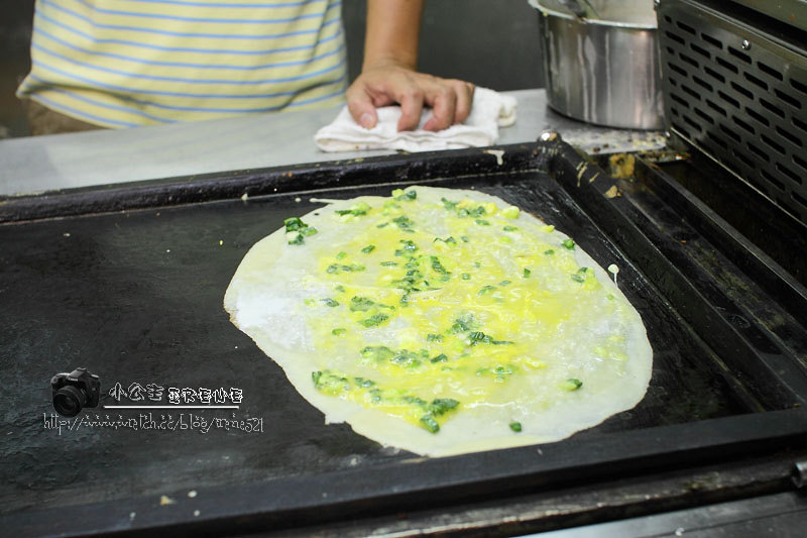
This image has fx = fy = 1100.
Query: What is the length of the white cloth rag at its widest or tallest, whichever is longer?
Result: 6.7 in
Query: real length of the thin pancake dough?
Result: 11.3 in
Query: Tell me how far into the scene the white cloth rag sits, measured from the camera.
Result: 36.8 in
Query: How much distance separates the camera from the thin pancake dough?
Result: 29.1 in
